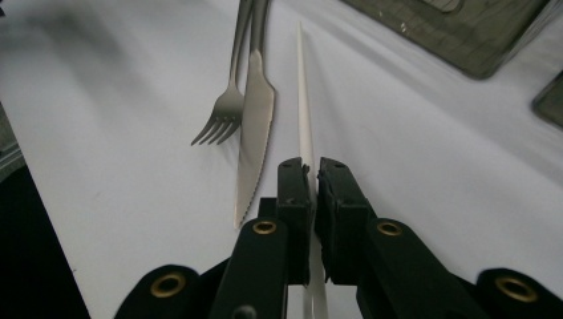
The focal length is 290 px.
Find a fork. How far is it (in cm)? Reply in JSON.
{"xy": [223, 122], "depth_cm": 19.6}
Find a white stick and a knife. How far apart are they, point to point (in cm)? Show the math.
White stick: pixel (315, 294), depth: about 8.3 cm
Knife: pixel (260, 93), depth: about 19.9 cm
Difference in the image plane: about 8.8 cm
Depth difference = 19.9 - 8.3 = 11.6 cm
Total distance = sqrt(difference in the image plane^2 + depth difference^2) = sqrt(8.8^2 + 11.6^2) = 14.6 cm
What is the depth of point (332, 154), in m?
0.175
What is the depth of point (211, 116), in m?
0.199
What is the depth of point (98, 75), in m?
0.236
